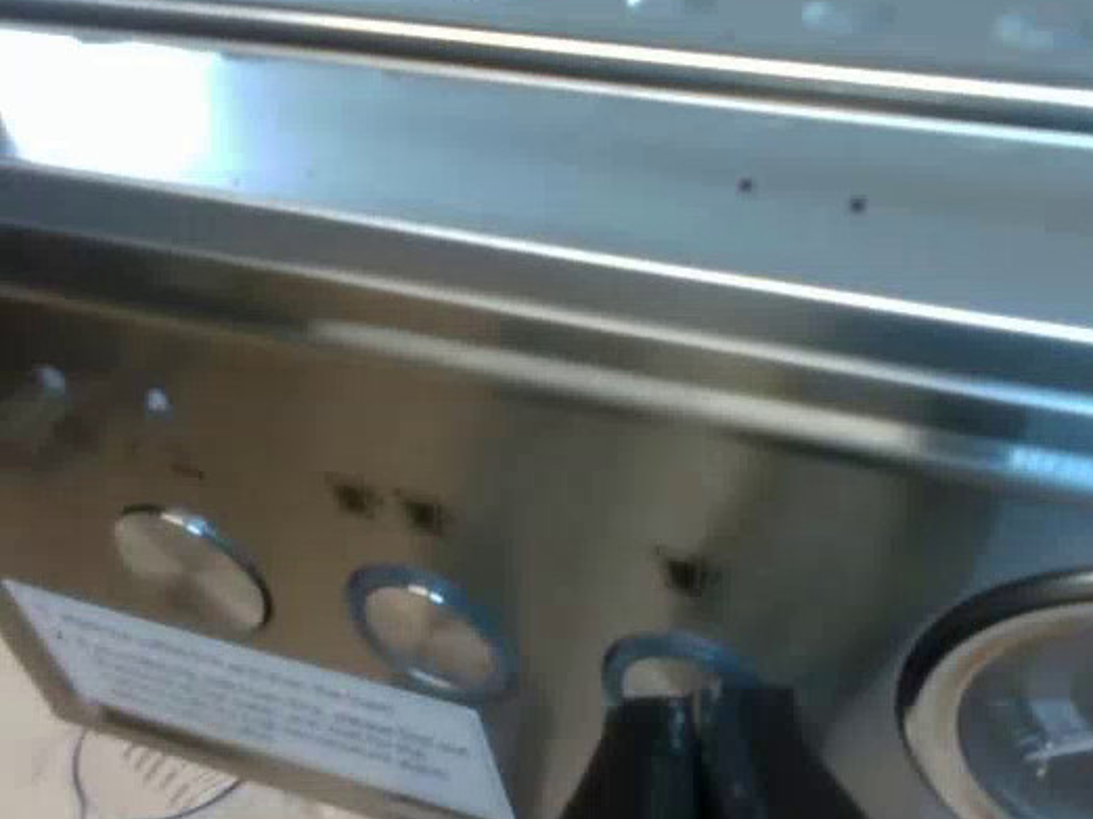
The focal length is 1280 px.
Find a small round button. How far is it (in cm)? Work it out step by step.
Position in the image: (172, 549)
Edge pixels: (120, 519), (268, 606)
Size in the image = sqrt((268 - 120)^2 + (606 - 519)^2) = 172 px
True size: about 1.8 cm
Depth = focal length * true size / size in the image = 1280 * 1.8 / 172 = 13.4 cm
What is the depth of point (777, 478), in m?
0.101
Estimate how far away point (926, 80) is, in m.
0.101
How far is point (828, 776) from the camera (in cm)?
9.6
